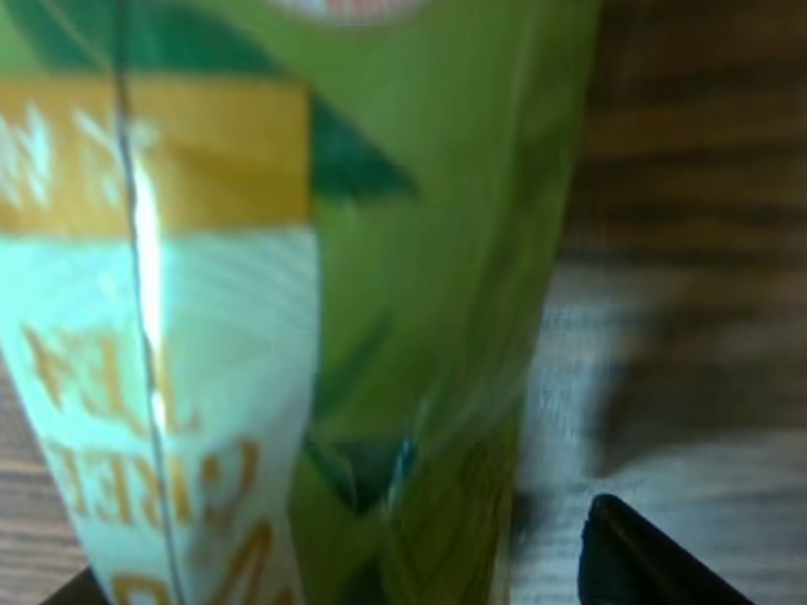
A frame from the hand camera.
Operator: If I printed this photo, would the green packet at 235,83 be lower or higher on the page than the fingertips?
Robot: Higher.
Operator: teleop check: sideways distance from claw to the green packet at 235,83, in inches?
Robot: Left 0.4 in.
